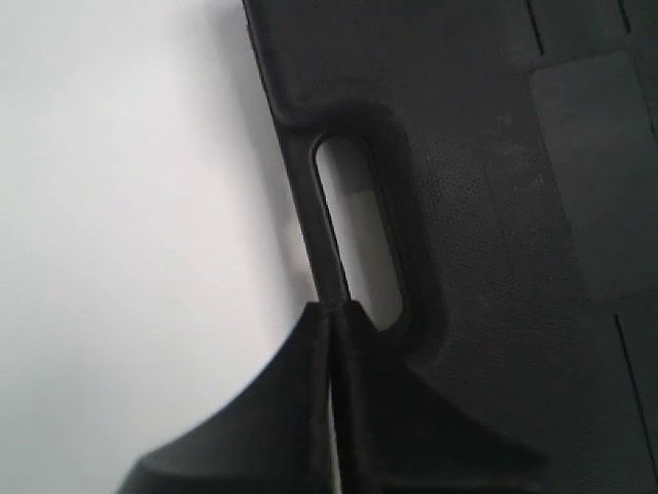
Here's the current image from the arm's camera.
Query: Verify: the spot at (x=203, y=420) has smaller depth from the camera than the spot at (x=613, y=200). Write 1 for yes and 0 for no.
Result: 0
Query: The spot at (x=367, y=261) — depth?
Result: Roughly 0.258m
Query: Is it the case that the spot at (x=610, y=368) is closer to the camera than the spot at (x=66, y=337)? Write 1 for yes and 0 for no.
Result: 1
